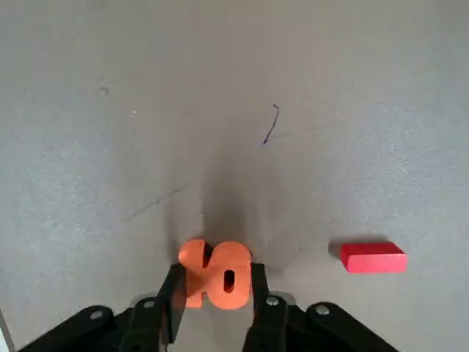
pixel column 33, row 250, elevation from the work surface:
0.0 centimetres
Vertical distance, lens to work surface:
14.8 centimetres
